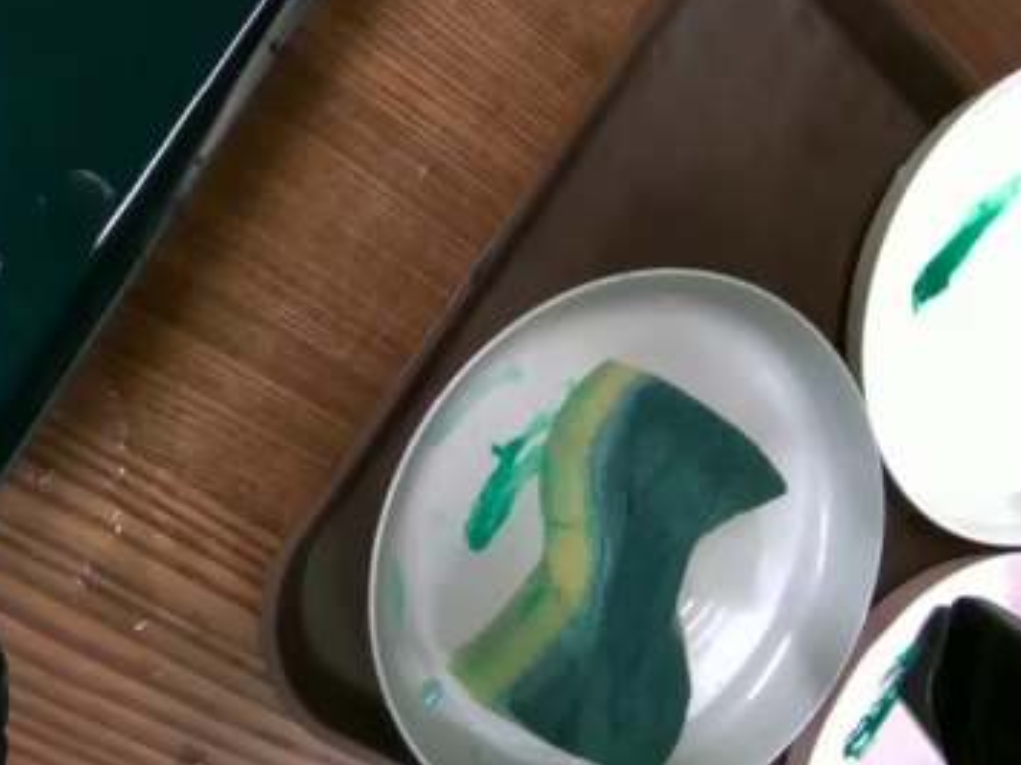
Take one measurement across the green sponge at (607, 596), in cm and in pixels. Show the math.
True size ≈ 12.0 cm
Edges: (547, 739), (692, 398)
Size in the image = sqrt((692 - 547)^2 + (739 - 398)^2) = 371 px
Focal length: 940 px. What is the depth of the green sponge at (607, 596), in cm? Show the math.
Distance = focal length * true size / size in the image = 940 * 12.0 / 371 = 30.4 cm
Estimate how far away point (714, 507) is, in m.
0.31
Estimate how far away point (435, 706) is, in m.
0.29
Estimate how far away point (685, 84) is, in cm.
30.2
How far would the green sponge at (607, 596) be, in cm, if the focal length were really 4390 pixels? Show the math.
Distance = focal length * true size / size in the image = 4390 * 12.0 / 371 = 142.0 cm
